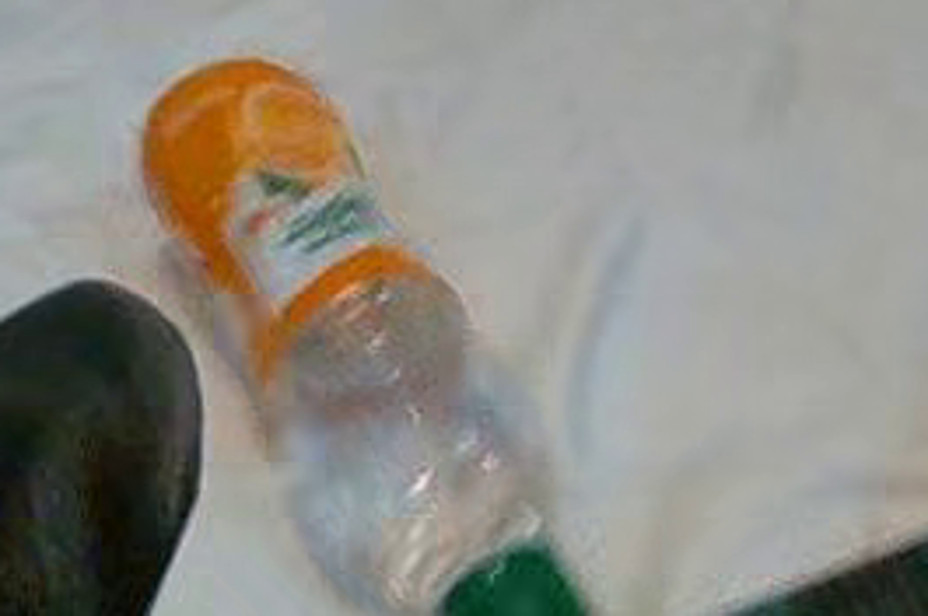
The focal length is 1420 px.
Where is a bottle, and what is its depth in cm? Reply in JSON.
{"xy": [355, 376], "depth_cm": 34.1}
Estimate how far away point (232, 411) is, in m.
0.38
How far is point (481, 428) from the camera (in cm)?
35.4
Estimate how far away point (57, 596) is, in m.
0.07
